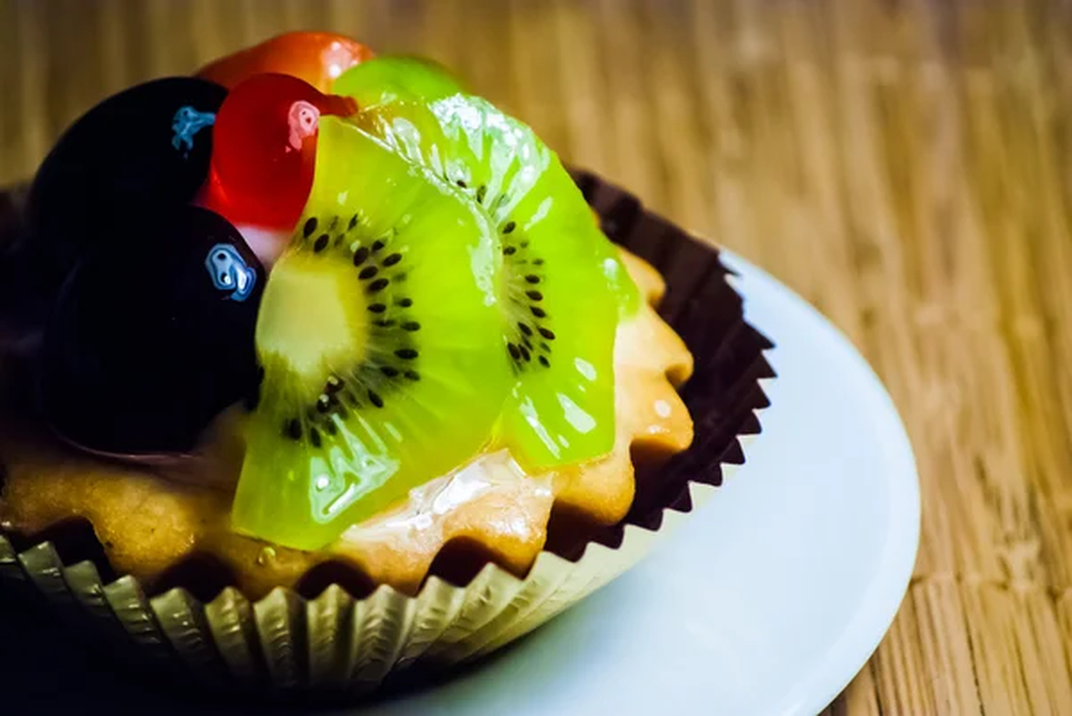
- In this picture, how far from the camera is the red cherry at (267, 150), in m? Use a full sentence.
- From the lens, the red cherry at (267, 150) is about 0.215 metres away.
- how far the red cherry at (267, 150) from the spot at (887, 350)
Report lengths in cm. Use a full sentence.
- The red cherry at (267, 150) and the spot at (887, 350) are 12.8 centimetres apart.
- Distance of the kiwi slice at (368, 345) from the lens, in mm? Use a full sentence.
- From the viewpoint of this photo, the kiwi slice at (368, 345) is 208 millimetres away.
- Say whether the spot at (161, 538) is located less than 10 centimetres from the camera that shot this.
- no
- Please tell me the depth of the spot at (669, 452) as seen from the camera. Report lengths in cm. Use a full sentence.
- Seen from the camera, the spot at (669, 452) lies at a depth of 23.4 centimetres.
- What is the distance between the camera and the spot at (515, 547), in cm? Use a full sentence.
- The distance from the camera to the spot at (515, 547) is 21.5 centimetres.
